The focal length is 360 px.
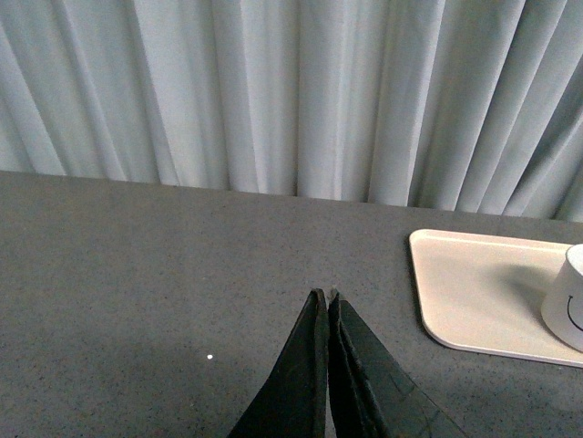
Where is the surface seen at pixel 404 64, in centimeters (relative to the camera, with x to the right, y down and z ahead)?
(16.1, -22.6, 51.1)

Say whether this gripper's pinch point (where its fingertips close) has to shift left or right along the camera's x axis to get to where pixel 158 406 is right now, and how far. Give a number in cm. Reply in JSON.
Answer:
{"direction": "left", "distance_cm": 12.6}

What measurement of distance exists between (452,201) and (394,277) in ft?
0.774

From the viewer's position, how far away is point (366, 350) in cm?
7.4

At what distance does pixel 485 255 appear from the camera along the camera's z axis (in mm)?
525

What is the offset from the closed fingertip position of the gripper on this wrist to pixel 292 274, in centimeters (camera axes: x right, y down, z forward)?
(-0.7, 4.4, 38.0)

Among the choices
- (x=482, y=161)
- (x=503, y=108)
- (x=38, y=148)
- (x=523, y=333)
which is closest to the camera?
(x=523, y=333)

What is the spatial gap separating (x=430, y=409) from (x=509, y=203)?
2.173 ft

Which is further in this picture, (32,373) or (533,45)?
(533,45)

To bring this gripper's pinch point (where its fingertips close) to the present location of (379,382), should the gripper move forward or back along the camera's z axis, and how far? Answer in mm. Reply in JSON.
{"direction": "back", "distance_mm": 36}

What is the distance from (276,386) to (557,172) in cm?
68.9

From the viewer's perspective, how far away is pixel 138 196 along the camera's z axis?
2.211ft

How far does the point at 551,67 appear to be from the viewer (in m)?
0.474

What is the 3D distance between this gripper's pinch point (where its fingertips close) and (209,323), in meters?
0.330

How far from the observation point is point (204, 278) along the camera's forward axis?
470 millimetres

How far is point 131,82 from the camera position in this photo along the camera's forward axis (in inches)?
23.84

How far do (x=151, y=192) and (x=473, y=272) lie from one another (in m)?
0.565

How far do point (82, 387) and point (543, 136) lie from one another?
672 mm

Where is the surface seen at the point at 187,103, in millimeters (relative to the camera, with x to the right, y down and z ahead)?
(-176, -204, 613)

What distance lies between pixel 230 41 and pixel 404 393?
0.559 meters

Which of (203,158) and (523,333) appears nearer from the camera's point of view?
(523,333)

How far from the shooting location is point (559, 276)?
15.39 inches

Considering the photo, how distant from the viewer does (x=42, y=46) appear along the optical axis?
594mm

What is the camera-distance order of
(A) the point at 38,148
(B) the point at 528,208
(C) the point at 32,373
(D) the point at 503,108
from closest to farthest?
(C) the point at 32,373
(D) the point at 503,108
(B) the point at 528,208
(A) the point at 38,148

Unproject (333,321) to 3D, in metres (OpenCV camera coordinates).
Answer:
(0.010, 0.022, 0.084)

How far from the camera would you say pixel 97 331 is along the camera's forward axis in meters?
0.390
